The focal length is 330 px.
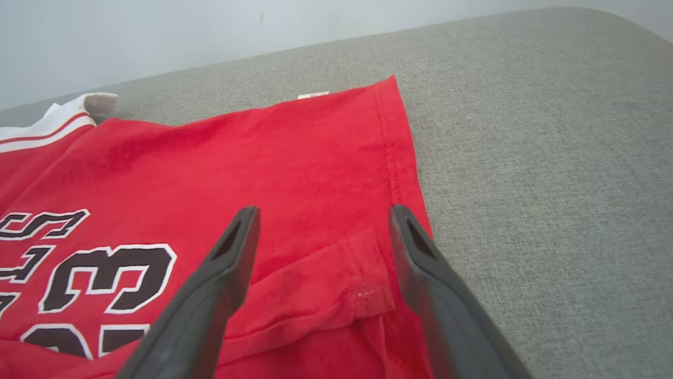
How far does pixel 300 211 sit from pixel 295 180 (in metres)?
0.028

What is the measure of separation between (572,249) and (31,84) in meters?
0.811

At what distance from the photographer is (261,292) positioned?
14.6 centimetres

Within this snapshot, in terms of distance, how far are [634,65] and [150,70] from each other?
64.1 cm

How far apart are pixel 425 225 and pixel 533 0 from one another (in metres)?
0.504

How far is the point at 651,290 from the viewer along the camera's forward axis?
12.9cm

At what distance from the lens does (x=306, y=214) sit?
0.184 meters

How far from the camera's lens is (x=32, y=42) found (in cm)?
52.0

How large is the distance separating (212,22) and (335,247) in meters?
0.494

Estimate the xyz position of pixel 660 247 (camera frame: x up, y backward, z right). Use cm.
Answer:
(-2.6, -14.1, 14.8)

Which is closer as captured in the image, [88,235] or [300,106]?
[88,235]

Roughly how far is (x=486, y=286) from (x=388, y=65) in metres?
0.217

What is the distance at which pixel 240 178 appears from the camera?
0.215m

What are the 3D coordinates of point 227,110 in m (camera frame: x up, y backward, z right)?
(0.067, -0.274, -0.092)

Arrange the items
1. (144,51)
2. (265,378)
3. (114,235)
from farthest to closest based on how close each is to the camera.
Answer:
(144,51), (114,235), (265,378)

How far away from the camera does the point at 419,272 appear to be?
8.1 centimetres

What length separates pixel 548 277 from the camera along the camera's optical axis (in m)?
0.140

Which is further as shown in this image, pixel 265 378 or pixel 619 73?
pixel 619 73

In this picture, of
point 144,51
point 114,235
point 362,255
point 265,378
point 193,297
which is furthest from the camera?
point 144,51

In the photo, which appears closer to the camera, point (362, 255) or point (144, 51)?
point (362, 255)

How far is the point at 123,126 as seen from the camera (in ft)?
0.786

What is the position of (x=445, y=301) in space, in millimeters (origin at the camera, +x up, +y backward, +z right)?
(-25, -72, 25)

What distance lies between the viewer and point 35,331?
152 mm
